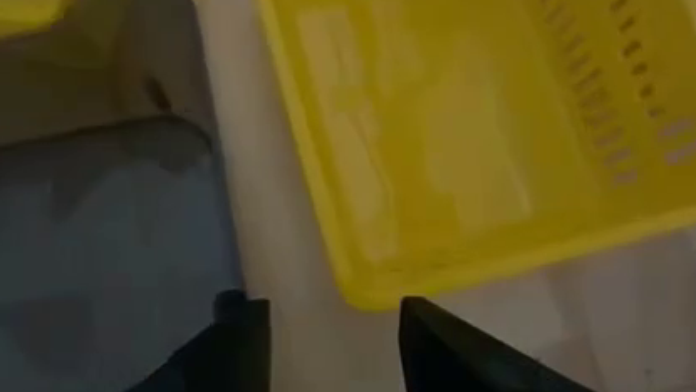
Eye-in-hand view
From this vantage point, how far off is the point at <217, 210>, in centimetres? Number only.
19

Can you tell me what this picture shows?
A dim, blurry view from above of an empty yellow plastic basket with slots on a pale surface, with a dark grey area to the left and two black gripper fingers at the bottom edge.

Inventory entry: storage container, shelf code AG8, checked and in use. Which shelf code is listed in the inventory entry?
AG8

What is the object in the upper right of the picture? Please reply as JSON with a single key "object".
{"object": "yellow plastic basket"}

